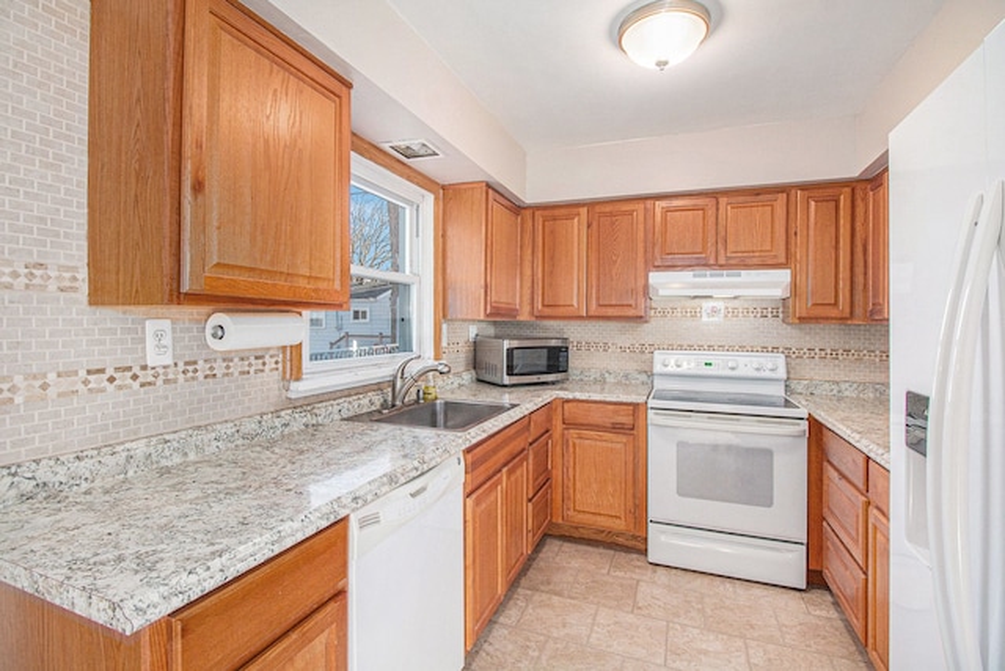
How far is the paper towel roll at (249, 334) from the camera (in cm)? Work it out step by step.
Endpoints: (204, 332), (306, 332)
True size: about 29.6 cm
Apparent size = 306 - 204 = 102 px
Focal length: about 480 px
Depth = focal length * true size / apparent size = 480 * 29.6 / 102 = 139.3 cm
